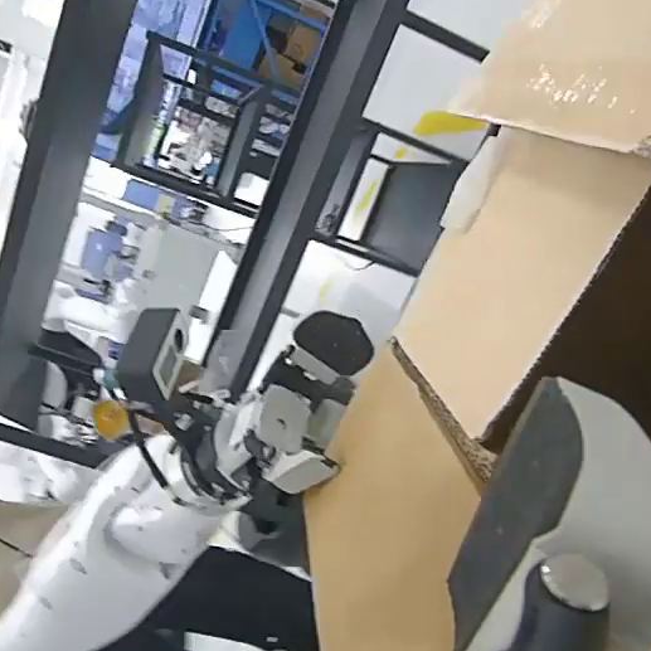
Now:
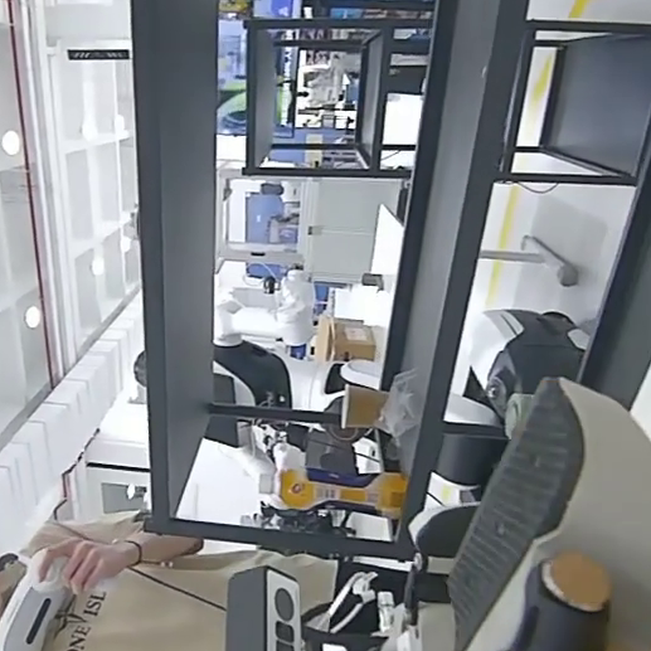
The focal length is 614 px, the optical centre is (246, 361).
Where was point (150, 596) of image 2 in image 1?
out of view
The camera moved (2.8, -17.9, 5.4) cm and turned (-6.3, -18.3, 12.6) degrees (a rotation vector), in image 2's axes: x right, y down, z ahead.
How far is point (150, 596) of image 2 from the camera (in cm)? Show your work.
In image 1: out of view, so can't triangulate
Depth by eye ≈ 99.9 cm
